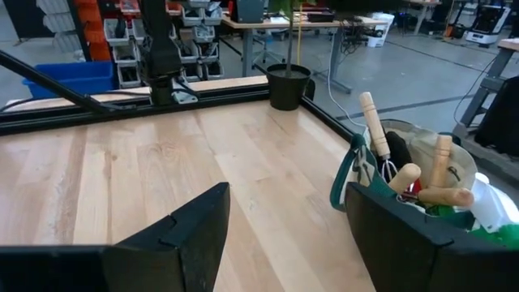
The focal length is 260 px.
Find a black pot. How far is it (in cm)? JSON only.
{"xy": [289, 85], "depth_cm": 67.3}
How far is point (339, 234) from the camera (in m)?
0.393
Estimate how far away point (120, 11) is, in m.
1.894
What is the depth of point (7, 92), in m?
2.402
